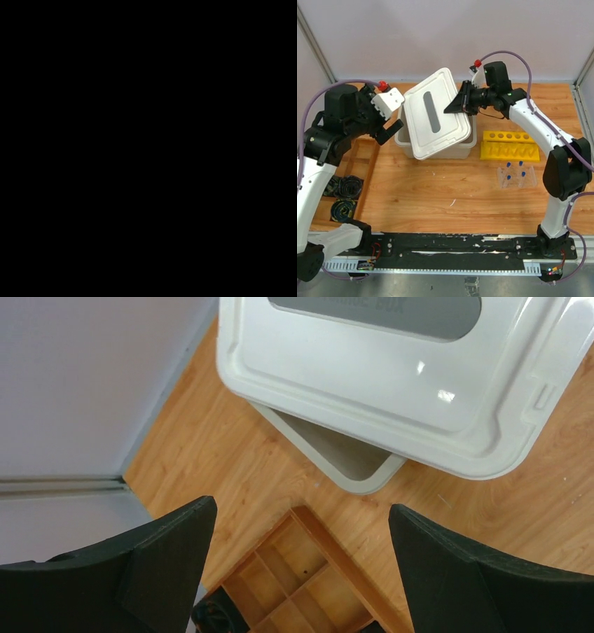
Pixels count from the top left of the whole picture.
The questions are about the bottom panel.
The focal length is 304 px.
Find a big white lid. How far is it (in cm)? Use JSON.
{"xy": [392, 374], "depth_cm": 25.5}
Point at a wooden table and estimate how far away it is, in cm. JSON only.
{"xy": [232, 458], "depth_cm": 52.1}
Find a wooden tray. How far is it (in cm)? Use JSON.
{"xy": [309, 577], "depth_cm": 45.1}
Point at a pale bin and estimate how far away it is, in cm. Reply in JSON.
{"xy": [343, 454], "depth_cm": 33.9}
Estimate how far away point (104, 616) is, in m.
0.068
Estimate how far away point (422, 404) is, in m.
0.244
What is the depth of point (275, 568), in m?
0.442
